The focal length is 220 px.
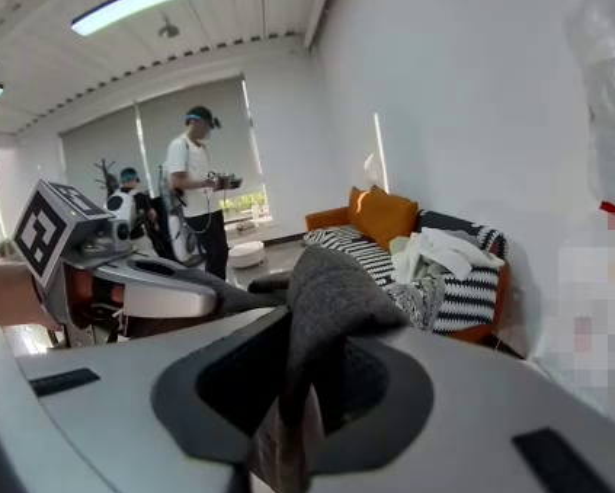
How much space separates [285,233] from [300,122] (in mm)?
1546

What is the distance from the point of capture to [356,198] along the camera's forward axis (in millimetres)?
1924

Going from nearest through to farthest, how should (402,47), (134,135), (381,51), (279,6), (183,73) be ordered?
(402,47)
(381,51)
(279,6)
(183,73)
(134,135)

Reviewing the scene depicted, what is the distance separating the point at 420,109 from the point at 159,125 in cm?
330.3

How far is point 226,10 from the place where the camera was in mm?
1362

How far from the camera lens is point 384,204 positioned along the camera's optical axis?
147.5cm

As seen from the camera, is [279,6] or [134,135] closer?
[279,6]

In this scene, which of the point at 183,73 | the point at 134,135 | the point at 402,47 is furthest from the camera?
the point at 134,135

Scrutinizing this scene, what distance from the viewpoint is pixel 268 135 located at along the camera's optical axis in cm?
261.9

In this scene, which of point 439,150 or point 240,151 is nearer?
point 439,150

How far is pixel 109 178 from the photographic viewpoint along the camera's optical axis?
2.22 m

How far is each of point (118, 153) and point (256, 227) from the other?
2503 mm

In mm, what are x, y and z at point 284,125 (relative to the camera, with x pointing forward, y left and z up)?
(2589, 304, 1586)

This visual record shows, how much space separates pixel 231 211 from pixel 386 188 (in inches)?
85.51

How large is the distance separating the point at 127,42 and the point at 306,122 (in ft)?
8.02

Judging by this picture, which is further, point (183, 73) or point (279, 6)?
point (183, 73)

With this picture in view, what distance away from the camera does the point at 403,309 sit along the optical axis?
0.71m

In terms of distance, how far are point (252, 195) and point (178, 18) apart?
2.38 metres

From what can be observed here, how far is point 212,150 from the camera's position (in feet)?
8.80

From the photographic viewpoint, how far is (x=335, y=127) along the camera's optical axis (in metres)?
2.46

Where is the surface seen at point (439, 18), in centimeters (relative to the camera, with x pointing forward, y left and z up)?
(58.7, -65.0, 101.4)

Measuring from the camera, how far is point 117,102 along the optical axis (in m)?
2.10

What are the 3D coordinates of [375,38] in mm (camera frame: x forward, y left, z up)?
(1100, -524, 1459)
